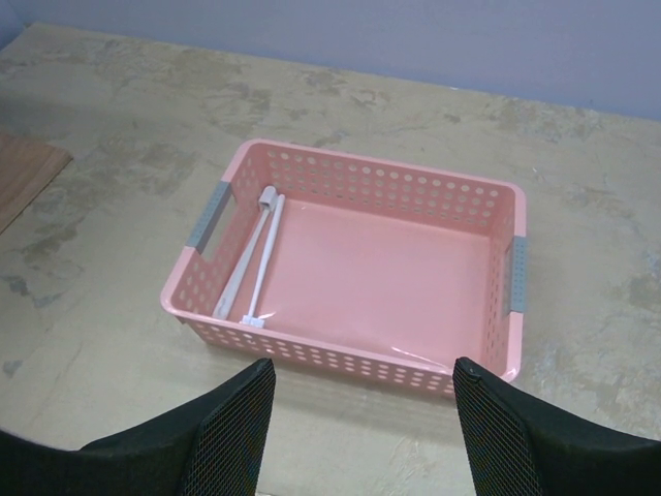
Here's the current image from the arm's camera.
Question: Quick sanity check: is the tray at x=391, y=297 closer than 0.2 m to the end effector tips? Write 1 for yes and 0 for no.
Answer: 0

